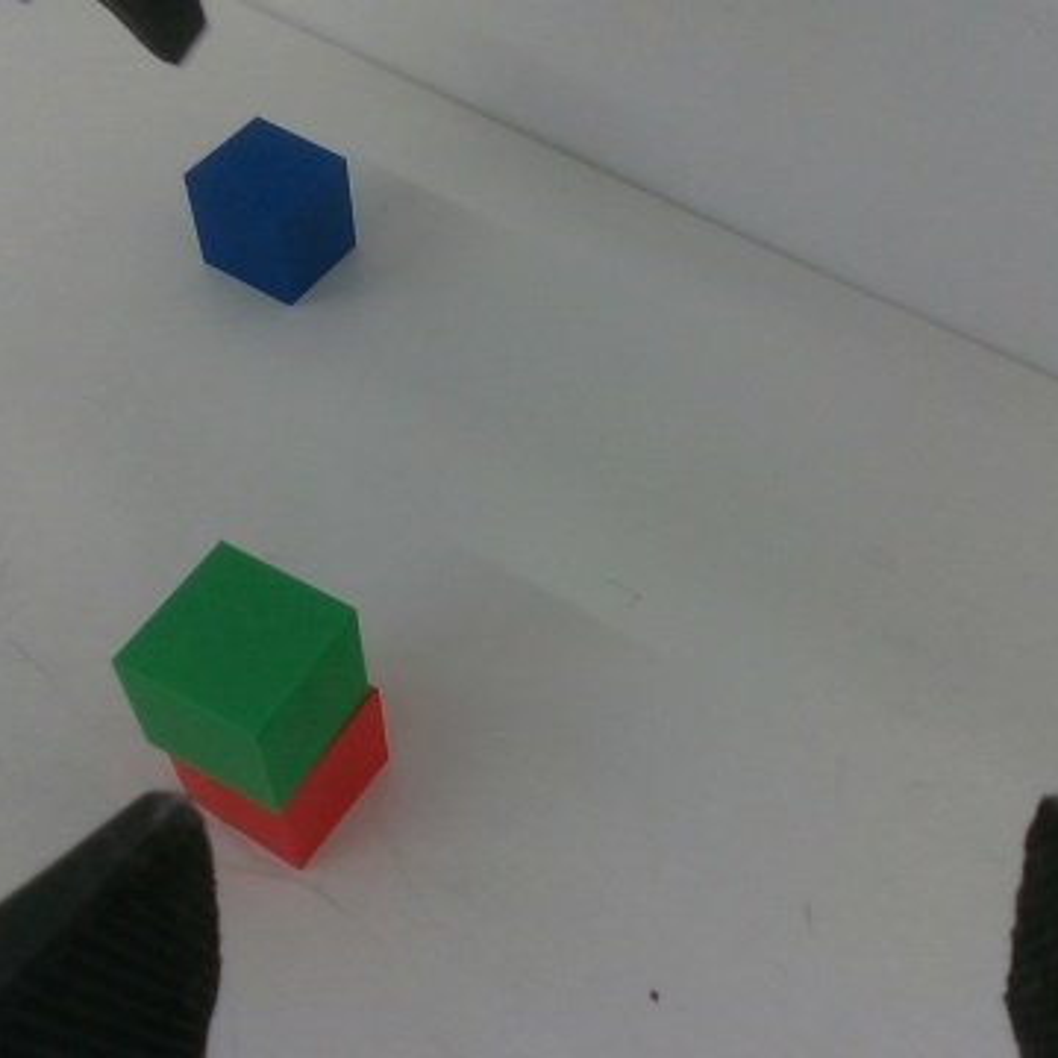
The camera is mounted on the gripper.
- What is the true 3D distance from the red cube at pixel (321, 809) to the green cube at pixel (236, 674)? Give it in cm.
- About 8.0 centimeters
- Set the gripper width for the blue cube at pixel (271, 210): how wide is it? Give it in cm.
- About 7.8 centimeters
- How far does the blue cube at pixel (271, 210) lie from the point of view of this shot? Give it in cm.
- About 56.8 centimeters
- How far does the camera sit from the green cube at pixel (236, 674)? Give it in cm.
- About 38.4 centimeters
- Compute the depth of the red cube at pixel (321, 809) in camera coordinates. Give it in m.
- About 0.443 meters
